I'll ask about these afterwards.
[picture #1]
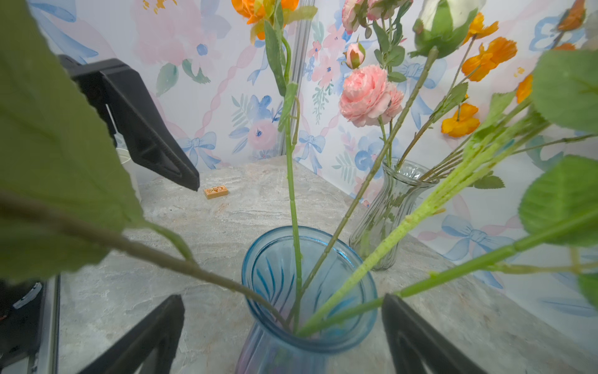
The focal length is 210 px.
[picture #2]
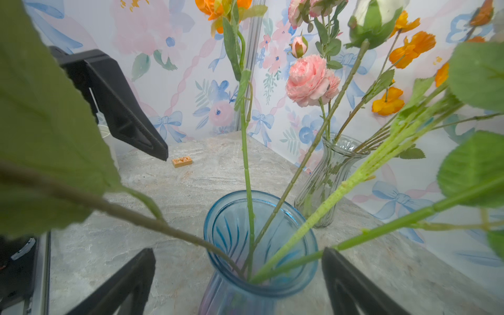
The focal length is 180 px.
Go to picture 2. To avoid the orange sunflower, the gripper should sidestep left.
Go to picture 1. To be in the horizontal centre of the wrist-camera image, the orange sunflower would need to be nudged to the left.
